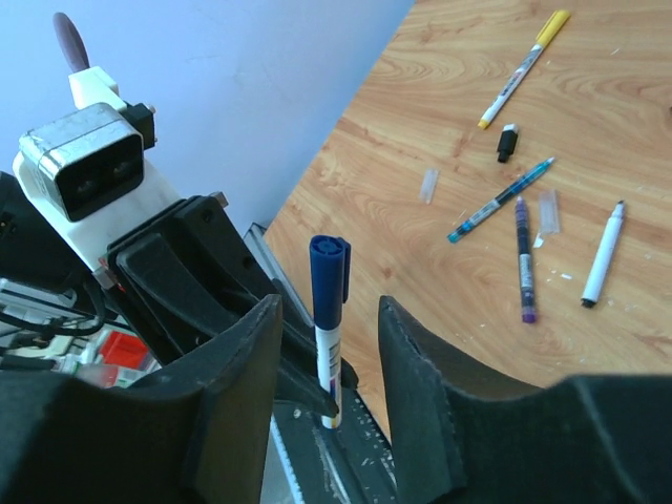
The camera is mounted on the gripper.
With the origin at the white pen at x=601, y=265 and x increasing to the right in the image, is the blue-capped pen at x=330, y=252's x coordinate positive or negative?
Negative
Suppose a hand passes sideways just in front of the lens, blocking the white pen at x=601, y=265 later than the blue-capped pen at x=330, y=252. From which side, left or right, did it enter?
Left
